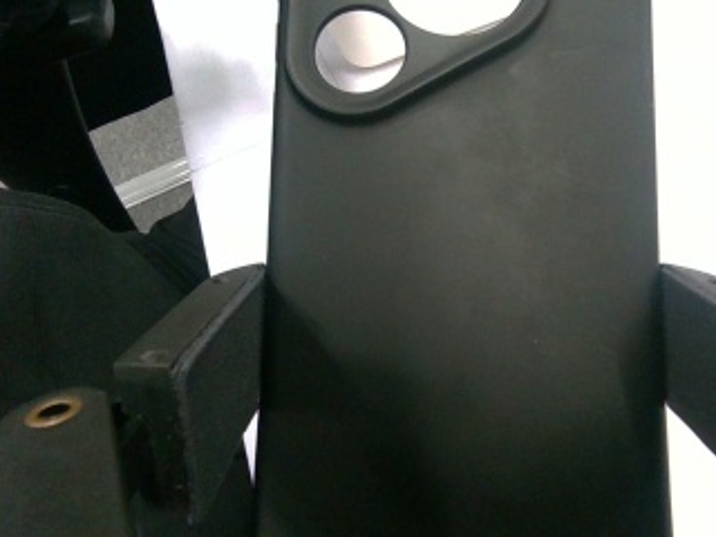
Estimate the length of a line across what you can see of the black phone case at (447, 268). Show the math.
Real span ~ 6.7 cm
Endpoints: (269, 268), (656, 268)
Apparent span = 656 - 269 = 387 px
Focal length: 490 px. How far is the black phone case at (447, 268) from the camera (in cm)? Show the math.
Distance from the camera = focal length * real span / apparent span = 490 * 6.7 / 387 = 8.5 cm
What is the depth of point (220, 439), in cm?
6.8
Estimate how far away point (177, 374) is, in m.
0.06
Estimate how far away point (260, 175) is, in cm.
29.1
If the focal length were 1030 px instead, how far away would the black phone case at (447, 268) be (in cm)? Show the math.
Distance from the camera = focal length * real span / apparent span = 1030 * 6.7 / 387 = 17.8 cm
